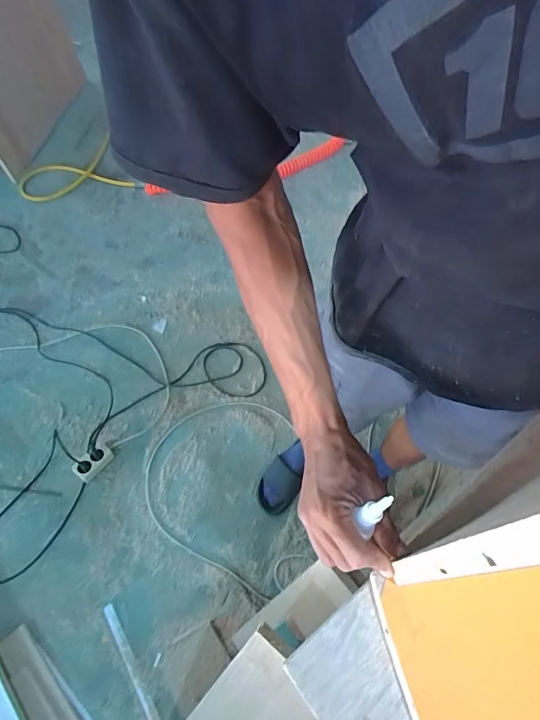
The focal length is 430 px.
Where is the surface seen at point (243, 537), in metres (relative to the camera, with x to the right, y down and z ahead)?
(-0.071, 0.473, 1.148)

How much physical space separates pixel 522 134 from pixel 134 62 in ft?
0.817

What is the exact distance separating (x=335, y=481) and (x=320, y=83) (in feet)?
0.979

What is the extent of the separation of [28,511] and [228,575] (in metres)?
0.576

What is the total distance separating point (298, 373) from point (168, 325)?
113.1 cm

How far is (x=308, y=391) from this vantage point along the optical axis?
1.356 feet

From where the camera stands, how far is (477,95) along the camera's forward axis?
0.705ft

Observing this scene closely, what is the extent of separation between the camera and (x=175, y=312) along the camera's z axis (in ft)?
4.922

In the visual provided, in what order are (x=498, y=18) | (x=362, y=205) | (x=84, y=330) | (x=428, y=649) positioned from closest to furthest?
(x=498, y=18) → (x=428, y=649) → (x=362, y=205) → (x=84, y=330)

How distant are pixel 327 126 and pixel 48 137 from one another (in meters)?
1.798

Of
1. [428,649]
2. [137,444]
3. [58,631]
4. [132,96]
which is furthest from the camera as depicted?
[137,444]

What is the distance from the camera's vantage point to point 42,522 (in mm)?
1160

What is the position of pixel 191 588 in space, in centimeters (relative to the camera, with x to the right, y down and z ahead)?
(-19.7, 57.8, 108.7)

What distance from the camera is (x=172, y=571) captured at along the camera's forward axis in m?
1.109

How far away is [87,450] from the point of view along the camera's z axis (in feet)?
3.984

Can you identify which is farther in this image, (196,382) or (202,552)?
(196,382)

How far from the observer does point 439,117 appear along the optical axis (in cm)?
23.3

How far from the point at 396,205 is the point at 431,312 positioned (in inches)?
4.44

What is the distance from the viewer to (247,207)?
39.1 cm

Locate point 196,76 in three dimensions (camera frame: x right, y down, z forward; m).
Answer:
(-0.046, -0.177, 0.269)

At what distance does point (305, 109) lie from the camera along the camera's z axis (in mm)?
272

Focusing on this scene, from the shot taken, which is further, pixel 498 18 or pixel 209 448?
pixel 209 448

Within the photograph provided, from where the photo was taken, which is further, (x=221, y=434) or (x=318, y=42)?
(x=221, y=434)
